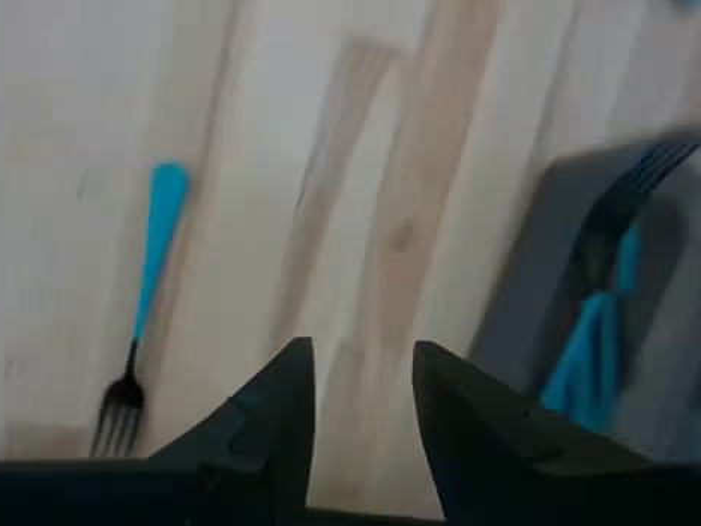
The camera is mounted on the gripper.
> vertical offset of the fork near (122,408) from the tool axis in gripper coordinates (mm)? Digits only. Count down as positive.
108
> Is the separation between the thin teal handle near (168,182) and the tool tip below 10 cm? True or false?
False
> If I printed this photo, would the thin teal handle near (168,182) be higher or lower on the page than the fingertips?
Higher
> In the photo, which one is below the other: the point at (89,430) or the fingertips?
The point at (89,430)
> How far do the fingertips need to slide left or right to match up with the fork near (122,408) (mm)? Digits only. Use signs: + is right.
-123
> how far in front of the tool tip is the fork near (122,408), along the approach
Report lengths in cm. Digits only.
13.5
